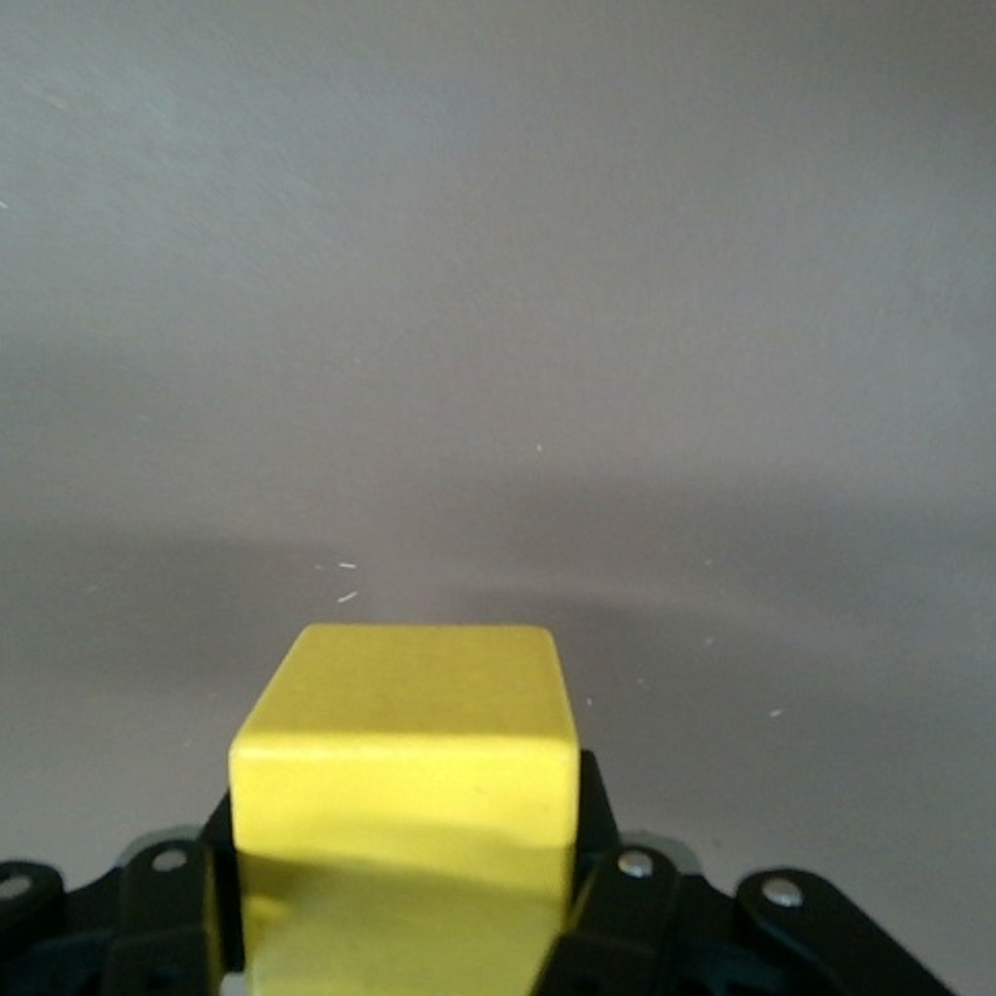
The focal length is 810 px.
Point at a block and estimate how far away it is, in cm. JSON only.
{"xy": [405, 756], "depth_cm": 11.7}
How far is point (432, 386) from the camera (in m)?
0.248
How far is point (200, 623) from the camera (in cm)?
26.5
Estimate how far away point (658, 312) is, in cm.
24.3
